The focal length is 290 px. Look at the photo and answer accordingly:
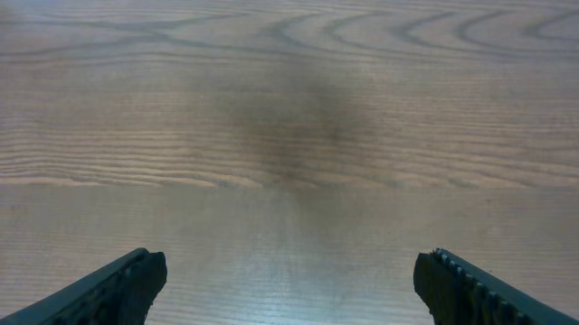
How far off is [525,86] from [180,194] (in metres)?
0.507

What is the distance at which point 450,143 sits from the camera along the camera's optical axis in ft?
1.297

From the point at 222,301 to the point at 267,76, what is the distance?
0.310 meters

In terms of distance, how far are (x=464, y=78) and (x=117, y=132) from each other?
1.668ft

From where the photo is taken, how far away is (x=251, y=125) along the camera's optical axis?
414 millimetres

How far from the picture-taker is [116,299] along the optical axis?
0.071 meters

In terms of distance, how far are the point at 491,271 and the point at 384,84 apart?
0.907ft

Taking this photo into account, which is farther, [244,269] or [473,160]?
[473,160]

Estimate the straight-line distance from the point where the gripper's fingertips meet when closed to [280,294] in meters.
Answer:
0.278

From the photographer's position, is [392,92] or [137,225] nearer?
[137,225]

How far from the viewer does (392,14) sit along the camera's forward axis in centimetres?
46.6

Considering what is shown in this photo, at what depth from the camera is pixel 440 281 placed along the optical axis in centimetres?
8.1

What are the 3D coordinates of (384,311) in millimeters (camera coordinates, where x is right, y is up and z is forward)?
(106, -172, 336)

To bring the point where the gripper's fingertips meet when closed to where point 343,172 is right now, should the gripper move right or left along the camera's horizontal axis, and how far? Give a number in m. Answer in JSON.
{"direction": "right", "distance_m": 0.069}

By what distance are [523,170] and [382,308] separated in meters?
0.258

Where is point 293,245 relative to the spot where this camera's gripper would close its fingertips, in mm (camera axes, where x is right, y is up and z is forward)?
(3, -68, 267)

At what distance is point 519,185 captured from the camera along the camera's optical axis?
0.375 m

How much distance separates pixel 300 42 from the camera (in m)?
0.455

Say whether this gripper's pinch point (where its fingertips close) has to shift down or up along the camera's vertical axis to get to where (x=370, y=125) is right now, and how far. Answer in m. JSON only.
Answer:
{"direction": "up", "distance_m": 0.085}

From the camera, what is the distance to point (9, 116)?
434 millimetres

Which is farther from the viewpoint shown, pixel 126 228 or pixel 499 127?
pixel 499 127

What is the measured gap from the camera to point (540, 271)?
34.3 centimetres

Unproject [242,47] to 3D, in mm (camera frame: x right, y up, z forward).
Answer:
(-76, 180, 456)

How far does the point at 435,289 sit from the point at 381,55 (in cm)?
42.1

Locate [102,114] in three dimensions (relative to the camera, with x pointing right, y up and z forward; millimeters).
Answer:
(-278, 72, 428)
